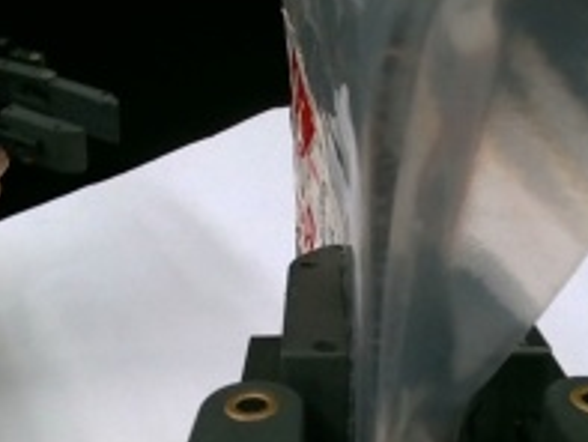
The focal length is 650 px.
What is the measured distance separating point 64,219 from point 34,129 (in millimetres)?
324

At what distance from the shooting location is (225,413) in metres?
0.072

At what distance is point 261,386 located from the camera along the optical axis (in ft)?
0.248

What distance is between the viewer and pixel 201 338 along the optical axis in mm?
469

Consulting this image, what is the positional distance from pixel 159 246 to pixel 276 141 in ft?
0.596

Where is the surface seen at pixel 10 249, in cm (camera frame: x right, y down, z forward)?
(-25.4, 2.6, 59.9)

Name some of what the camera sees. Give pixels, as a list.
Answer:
- plastic sheet (508, 120)

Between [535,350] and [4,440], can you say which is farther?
[4,440]

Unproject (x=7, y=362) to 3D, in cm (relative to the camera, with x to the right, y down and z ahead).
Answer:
(-20.9, 10.4, 48.2)

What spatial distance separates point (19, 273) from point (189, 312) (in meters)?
0.174

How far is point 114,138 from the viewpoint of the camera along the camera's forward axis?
1.186 ft

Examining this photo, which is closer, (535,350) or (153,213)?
(535,350)

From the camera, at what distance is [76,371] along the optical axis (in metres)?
0.464

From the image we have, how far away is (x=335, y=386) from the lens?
0.079m

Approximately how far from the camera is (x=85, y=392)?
0.445 meters

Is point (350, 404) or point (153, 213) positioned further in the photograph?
point (153, 213)

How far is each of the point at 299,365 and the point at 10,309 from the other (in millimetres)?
509

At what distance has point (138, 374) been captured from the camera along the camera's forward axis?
0.450 metres
